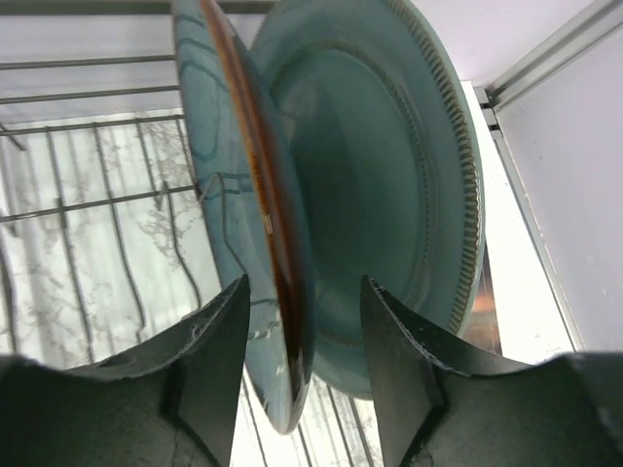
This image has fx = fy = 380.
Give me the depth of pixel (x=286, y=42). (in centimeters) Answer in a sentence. Pixel (x=286, y=42) appears at a camera distance of 20.3 centimeters.
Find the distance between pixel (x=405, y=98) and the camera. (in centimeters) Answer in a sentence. Pixel (x=405, y=98) has a depth from the camera of 14.3 centimeters.
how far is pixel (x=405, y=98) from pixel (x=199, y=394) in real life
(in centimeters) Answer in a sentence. The real-world distance between pixel (x=199, y=394) and pixel (x=405, y=98) is approximately 12.2 centimeters.
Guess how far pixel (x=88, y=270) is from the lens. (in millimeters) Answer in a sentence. Along the camera's viewing axis, pixel (x=88, y=270) is 280 millimeters out.
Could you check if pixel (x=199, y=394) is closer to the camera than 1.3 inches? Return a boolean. false
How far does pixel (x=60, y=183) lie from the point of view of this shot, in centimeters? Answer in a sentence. The camera is separated from pixel (x=60, y=183) by 28.7 centimeters.
